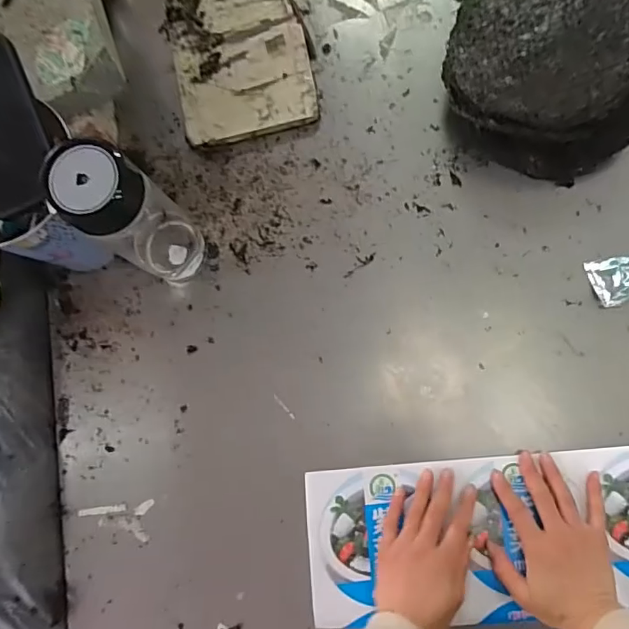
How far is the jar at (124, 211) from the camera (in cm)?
49.8
